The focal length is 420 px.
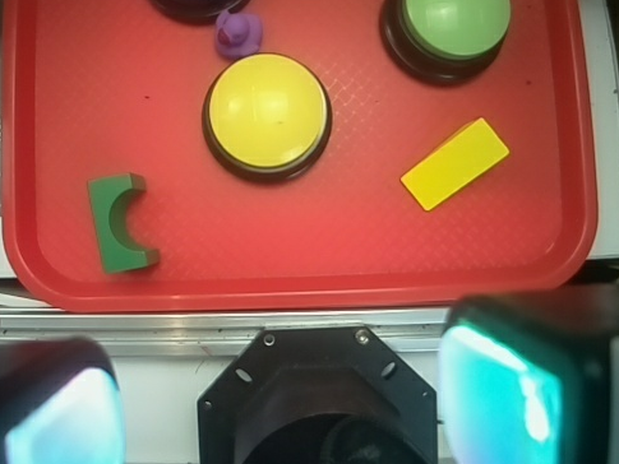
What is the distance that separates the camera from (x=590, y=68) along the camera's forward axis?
31.5cm

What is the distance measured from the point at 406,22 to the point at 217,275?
0.692 feet

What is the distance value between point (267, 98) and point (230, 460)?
8.99 inches

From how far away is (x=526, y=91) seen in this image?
306 millimetres

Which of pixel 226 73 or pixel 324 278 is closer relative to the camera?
pixel 226 73

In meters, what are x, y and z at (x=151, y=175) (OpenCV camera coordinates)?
(-0.110, -0.039, 0.284)

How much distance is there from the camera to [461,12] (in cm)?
26.5

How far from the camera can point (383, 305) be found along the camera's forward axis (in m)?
0.29

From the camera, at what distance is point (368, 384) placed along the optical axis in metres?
0.26

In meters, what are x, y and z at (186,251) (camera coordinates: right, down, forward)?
(-0.084, 0.014, 0.287)

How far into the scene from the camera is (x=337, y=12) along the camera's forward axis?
0.964 ft

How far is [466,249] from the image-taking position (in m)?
0.30

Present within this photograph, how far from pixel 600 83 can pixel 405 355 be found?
0.25 metres

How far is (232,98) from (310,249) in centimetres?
11.3

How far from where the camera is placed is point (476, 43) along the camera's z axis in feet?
0.88

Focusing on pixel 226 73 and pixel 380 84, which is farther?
pixel 380 84

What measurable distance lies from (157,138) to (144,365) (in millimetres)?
158

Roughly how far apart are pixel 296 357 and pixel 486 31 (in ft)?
0.80

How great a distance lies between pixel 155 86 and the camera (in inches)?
11.18

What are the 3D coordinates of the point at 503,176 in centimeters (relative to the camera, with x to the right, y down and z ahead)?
(13.9, -3.9, 30.5)
